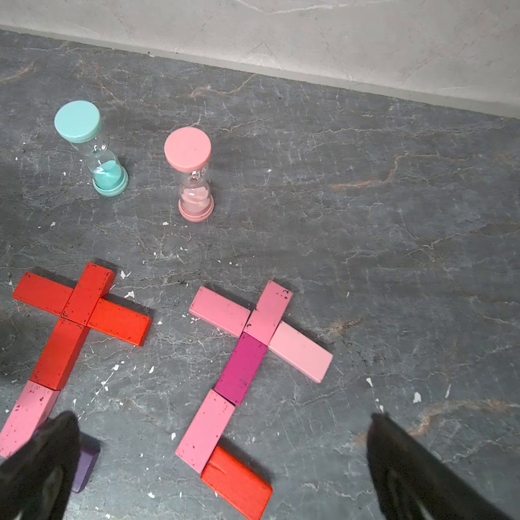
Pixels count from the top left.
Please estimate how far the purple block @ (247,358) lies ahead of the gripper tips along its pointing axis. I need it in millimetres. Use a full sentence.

The purple block @ (247,358) lies ahead of the gripper tips, along the gripper axis, by 156 millimetres.

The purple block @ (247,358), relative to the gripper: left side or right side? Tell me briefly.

Measured against the claw, the purple block @ (247,358) lies right.

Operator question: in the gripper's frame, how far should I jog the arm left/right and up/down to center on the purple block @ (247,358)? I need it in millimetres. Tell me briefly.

Move 18 millimetres right and 123 millimetres down.

